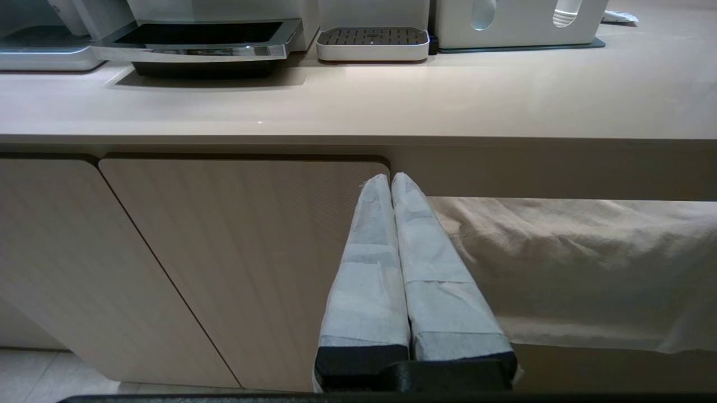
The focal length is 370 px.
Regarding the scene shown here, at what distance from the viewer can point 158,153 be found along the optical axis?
49.2cm

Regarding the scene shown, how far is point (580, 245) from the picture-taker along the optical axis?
0.741 m

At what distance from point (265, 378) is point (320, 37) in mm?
872

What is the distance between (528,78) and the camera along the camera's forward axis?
553mm

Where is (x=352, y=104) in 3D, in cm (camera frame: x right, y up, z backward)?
(-1.0, 14.3, -50.7)

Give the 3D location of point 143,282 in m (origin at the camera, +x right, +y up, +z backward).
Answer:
(-0.420, -0.146, -0.706)

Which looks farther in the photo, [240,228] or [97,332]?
[97,332]

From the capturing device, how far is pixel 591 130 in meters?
0.442

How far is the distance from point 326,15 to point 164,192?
400mm

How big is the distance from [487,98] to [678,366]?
82.6 cm

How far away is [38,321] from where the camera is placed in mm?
884

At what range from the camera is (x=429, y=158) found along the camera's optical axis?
1.545ft

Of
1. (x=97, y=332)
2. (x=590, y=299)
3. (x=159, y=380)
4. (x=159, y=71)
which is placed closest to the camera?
(x=159, y=71)

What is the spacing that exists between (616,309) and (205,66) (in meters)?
0.925

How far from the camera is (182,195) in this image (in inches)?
20.79

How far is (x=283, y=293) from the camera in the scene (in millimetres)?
693

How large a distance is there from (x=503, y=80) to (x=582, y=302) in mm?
527

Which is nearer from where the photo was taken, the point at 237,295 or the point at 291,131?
the point at 291,131

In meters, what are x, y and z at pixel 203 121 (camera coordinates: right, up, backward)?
(-0.208, 0.115, -0.486)

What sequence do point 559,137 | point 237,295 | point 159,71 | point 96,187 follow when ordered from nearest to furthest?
point 559,137
point 96,187
point 159,71
point 237,295

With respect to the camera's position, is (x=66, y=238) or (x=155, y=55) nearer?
(x=155, y=55)

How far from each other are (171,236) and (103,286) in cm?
27.2

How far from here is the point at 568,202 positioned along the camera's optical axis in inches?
30.39
